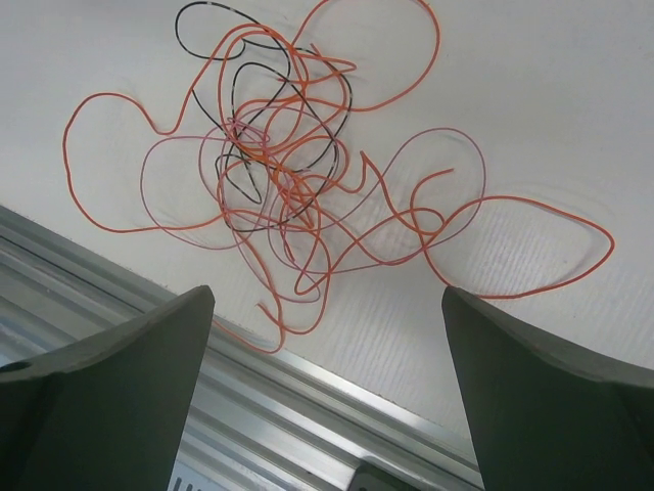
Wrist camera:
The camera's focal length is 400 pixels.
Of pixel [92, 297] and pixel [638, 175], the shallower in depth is pixel [638, 175].
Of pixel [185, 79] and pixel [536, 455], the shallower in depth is pixel [536, 455].
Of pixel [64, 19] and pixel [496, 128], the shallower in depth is pixel [496, 128].
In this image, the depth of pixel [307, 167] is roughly 0.29 m.
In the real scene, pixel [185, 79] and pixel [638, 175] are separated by 0.33 m, point to point.
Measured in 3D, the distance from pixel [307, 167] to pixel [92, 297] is 0.22 m.
